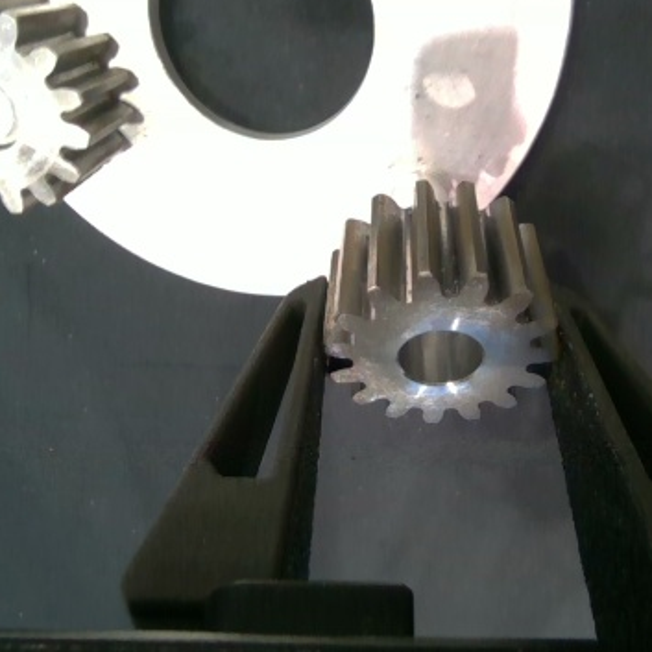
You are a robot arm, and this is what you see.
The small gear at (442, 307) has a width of 0.04 metres.
